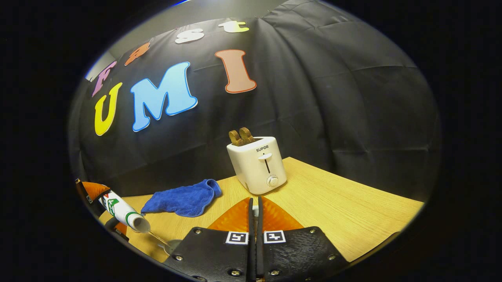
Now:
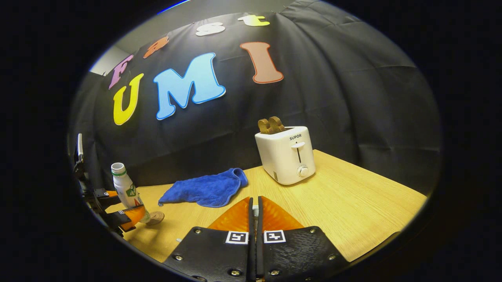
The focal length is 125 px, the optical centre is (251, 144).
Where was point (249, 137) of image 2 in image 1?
[221, 148]
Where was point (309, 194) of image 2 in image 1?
[280, 203]
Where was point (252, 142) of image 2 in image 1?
[224, 153]
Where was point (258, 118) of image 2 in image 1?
[229, 129]
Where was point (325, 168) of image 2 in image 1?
[297, 176]
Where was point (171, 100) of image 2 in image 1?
[146, 111]
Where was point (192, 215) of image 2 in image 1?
[171, 224]
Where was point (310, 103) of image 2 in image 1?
[283, 111]
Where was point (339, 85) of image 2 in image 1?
[313, 91]
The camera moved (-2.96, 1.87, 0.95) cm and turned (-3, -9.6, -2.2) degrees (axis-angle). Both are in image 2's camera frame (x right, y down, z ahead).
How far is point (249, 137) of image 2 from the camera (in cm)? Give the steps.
In image 1: (221, 148)
Lens distortion: small
Corrected for the turn = (221, 148) rotated by (3, 9.6, 2.2) degrees = (242, 141)
Parallax in x = 242 - 249 = -7 px, too small to triangulate
Depth by eye ≈ 53.7 cm
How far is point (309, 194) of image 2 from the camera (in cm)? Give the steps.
In image 1: (280, 203)
Lens distortion: too large to triangulate
Depth by eye ≈ 24.8 cm
